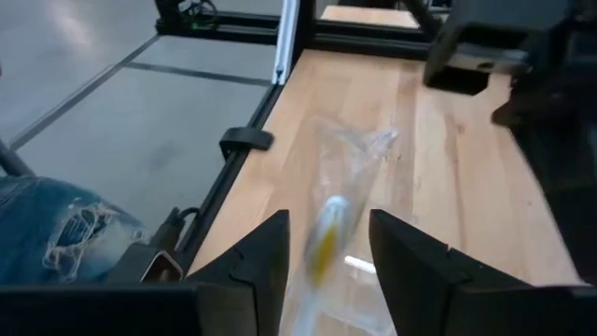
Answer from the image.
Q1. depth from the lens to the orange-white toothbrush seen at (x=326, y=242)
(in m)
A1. I'd say 0.272 m.

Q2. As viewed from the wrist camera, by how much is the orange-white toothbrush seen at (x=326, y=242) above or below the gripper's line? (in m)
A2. Around 0.101 m down, I think.

